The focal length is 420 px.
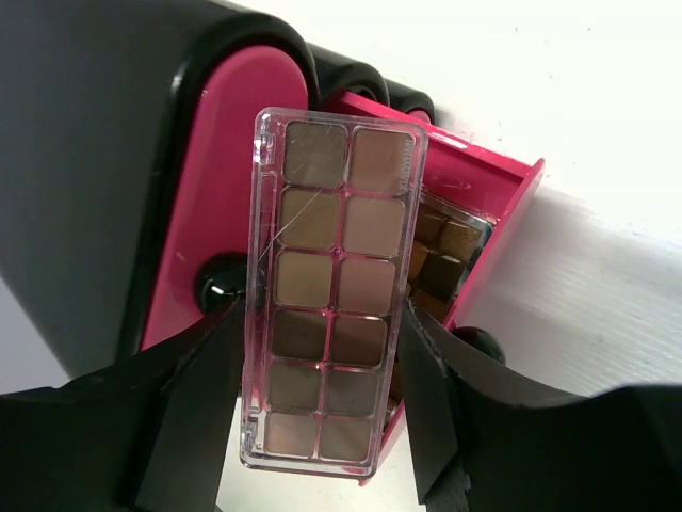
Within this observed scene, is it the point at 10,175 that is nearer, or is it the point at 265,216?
the point at 265,216

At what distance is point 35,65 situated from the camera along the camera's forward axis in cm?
18.2

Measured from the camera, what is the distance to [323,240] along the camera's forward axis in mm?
132

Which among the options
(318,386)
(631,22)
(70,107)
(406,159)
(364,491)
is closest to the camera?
(406,159)

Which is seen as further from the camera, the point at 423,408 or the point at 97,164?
the point at 97,164

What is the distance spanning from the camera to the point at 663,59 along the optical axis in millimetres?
199

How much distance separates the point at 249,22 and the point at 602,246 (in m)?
0.20

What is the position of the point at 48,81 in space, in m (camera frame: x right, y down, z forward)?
(-0.125, -0.077, 0.176)

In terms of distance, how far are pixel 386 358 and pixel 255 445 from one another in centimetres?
5.9

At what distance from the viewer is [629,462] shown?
0.04m

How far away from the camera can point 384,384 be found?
0.15m

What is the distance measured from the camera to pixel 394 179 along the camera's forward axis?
0.416 ft

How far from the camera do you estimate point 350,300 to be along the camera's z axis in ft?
0.45

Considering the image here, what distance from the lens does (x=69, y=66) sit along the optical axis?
16.4 cm

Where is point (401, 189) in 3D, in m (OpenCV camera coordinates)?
(0.018, -0.022, 0.128)

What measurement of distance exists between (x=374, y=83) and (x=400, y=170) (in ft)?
0.28

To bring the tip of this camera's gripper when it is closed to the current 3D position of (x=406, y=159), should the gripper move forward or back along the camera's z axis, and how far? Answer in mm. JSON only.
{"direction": "back", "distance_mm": 24}

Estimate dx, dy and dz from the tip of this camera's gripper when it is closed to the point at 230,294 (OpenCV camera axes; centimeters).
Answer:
(-3.6, -0.4, 1.1)

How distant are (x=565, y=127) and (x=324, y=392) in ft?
0.63

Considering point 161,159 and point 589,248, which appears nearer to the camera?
point 161,159

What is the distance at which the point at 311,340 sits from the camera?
142 millimetres

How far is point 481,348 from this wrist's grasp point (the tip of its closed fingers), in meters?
0.07

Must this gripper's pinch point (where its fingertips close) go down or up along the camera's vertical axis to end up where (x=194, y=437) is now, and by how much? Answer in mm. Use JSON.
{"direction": "down", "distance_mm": 23}

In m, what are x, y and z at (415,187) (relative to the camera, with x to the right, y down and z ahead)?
(0.023, -0.023, 0.128)

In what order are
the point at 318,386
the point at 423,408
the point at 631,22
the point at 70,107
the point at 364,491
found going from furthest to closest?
the point at 364,491
the point at 631,22
the point at 70,107
the point at 318,386
the point at 423,408

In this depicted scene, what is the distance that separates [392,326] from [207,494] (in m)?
0.07
